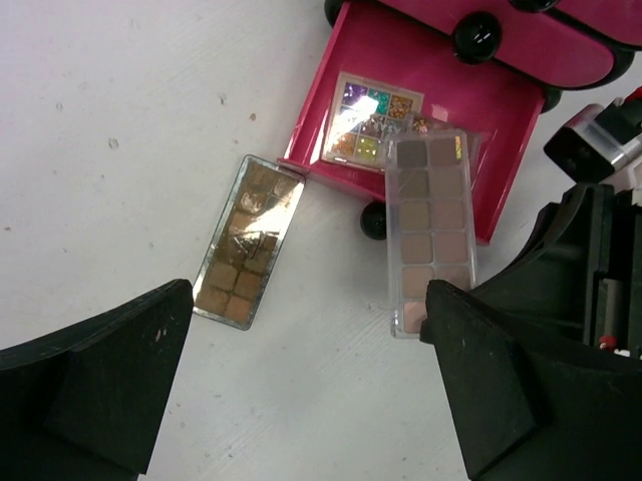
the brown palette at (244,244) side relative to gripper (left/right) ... Left
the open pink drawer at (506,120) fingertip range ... 0.262m
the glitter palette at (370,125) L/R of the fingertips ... Right
